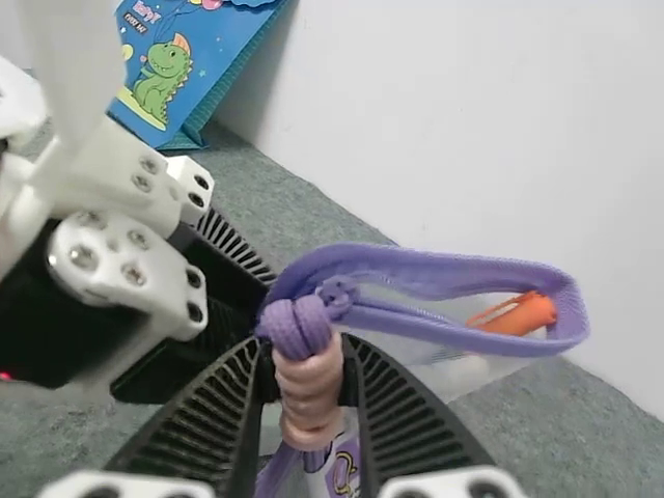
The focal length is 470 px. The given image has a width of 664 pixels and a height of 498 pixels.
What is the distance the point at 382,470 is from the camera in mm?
78

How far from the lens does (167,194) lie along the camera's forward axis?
0.13 m

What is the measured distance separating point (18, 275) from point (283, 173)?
1.816 feet

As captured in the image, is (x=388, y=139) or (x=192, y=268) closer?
(x=192, y=268)

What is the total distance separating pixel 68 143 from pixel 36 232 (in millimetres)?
20

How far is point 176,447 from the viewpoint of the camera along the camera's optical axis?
0.08 metres

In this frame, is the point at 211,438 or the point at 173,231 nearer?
the point at 211,438

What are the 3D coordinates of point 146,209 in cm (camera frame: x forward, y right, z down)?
(12.2, -5.1, -1.1)

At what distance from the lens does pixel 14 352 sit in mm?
103

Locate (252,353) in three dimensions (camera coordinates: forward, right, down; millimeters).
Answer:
(115, -22, 25)

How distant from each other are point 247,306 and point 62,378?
0.06 meters

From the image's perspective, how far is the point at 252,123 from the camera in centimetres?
66.2

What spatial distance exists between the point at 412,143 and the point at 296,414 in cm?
46.8

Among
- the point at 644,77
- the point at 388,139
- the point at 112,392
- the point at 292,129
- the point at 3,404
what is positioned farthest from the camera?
the point at 292,129

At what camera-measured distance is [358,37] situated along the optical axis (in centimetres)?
54.6

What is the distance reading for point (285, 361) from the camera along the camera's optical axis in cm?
11.0

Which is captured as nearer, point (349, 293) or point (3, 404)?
point (349, 293)

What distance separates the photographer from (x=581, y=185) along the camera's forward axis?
1.526 ft

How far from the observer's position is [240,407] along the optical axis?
9.9 centimetres

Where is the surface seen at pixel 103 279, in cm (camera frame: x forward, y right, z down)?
(9.9, -5.1, 0.6)

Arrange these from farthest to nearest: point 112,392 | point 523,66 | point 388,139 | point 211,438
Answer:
point 388,139 → point 523,66 → point 112,392 → point 211,438

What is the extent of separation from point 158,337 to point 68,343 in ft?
0.06

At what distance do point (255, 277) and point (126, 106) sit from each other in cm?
51.9
